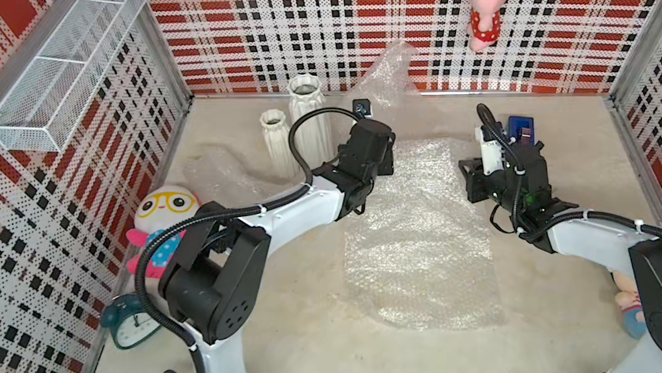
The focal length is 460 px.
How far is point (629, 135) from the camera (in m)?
1.20
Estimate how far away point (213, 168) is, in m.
0.98
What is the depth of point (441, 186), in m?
0.98
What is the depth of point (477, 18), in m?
0.99
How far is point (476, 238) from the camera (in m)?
0.94
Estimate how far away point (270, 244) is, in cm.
50.4
